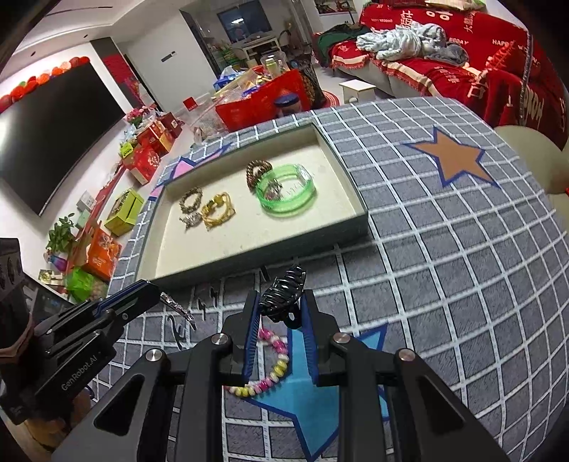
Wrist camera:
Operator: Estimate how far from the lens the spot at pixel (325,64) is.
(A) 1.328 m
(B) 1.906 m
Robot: B
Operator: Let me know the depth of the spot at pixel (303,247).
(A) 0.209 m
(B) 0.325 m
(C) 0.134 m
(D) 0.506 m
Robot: A
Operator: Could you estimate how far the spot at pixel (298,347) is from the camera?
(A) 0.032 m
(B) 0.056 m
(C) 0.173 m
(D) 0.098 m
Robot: C
